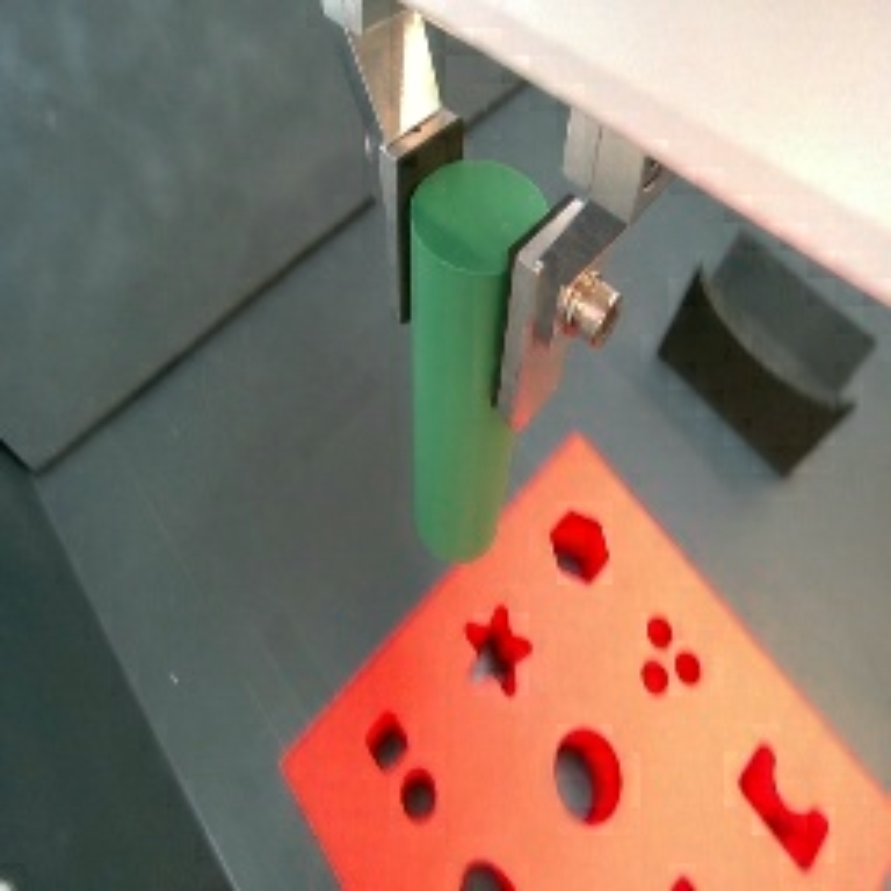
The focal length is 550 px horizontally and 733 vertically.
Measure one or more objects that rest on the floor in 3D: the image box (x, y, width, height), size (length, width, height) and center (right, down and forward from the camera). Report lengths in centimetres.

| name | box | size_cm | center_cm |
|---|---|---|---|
| black curved block | [658, 237, 216, 236] | [11.4, 11.0, 6.1] | [24.5, -6.1, 41.2] |

